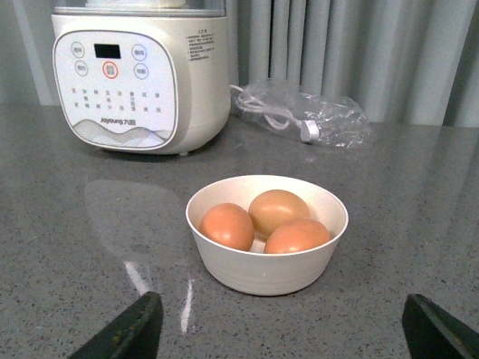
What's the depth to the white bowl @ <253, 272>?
22.8 centimeters

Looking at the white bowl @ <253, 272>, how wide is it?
10.3 centimeters

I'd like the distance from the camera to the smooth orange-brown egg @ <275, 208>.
28.1 centimeters

